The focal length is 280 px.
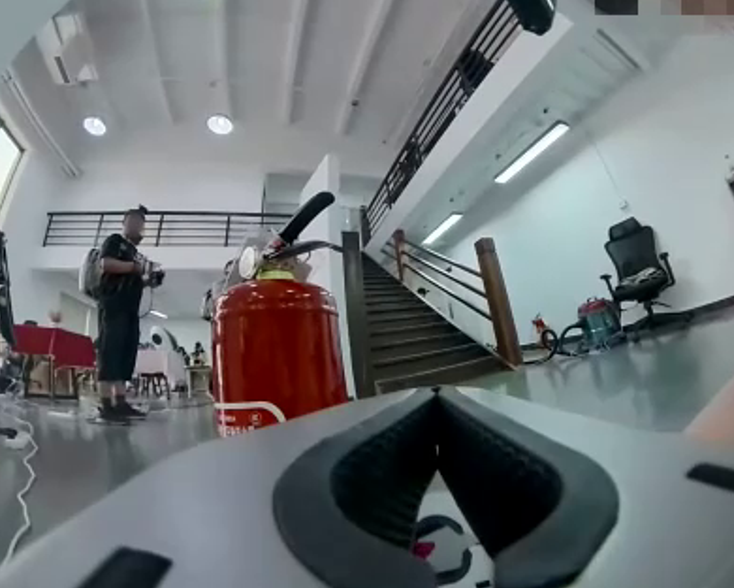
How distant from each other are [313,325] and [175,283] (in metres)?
6.891

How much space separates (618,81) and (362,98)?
5694 millimetres

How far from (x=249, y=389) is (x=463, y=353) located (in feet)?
8.268

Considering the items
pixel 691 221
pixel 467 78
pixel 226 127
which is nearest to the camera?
pixel 691 221

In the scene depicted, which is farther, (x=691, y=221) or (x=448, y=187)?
(x=448, y=187)

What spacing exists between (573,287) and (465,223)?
7.988 feet

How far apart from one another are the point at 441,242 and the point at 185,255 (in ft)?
17.320

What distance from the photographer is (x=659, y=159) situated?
1583 mm

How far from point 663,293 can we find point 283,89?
7761 mm

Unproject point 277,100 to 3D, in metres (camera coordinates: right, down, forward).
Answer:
(-2.330, -4.468, 5.924)

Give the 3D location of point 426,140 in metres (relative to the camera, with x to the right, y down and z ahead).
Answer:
(0.853, -2.402, 3.970)

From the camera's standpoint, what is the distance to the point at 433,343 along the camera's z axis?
8.907 feet

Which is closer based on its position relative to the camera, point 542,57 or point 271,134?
point 542,57

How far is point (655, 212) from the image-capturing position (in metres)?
1.739

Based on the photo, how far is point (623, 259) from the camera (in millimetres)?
2062

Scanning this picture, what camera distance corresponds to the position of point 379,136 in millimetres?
7349

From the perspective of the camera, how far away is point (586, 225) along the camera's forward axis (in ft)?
8.383

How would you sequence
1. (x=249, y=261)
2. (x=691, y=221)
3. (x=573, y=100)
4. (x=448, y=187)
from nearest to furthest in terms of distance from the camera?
(x=249, y=261) → (x=691, y=221) → (x=573, y=100) → (x=448, y=187)

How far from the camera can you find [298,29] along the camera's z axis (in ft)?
13.595

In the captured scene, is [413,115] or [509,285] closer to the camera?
[509,285]

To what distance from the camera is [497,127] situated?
239.9 centimetres

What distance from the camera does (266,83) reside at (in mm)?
5401

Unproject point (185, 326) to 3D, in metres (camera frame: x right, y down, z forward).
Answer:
(-4.619, 0.899, 6.976)
